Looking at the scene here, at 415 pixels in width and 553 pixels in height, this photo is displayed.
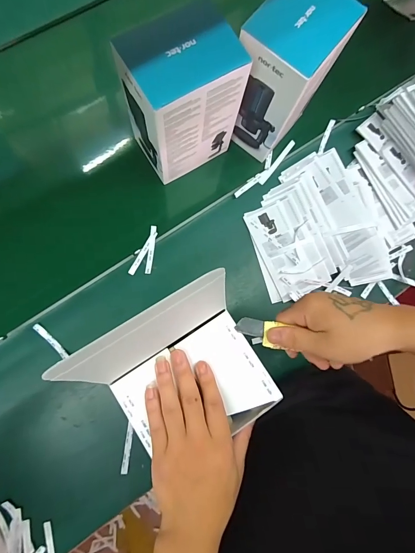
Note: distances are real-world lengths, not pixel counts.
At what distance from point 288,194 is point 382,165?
0.218 metres

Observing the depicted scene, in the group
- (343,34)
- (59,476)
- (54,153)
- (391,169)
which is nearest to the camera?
(343,34)

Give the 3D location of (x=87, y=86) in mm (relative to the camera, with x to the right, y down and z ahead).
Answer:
(-521, -828, 1284)

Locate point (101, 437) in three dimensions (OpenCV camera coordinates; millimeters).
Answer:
(-187, 281, 558)

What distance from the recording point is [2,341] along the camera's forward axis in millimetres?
537

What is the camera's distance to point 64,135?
1.406 m

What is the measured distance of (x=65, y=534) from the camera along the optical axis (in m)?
0.521

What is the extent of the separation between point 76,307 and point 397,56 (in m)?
0.932

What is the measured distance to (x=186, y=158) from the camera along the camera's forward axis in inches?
20.89

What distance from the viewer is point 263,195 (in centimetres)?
59.9

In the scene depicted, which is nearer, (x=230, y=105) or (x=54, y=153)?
(x=230, y=105)

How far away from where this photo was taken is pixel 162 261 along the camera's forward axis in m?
0.574

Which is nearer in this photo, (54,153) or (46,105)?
(46,105)

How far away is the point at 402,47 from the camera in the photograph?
0.711 metres

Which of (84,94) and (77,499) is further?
(84,94)

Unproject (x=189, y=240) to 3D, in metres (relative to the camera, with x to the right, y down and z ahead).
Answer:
(-0.035, -0.070, 0.581)

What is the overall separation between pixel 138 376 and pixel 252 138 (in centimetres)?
46.1

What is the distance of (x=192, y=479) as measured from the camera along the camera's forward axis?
0.295m

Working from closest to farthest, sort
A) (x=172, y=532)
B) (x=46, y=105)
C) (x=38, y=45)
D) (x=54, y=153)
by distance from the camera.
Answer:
1. (x=172, y=532)
2. (x=38, y=45)
3. (x=46, y=105)
4. (x=54, y=153)

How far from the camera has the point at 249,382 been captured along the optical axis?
13.40 inches

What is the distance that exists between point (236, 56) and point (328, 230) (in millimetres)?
331

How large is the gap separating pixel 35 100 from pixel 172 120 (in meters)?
1.169

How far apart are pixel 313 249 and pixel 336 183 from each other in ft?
0.423
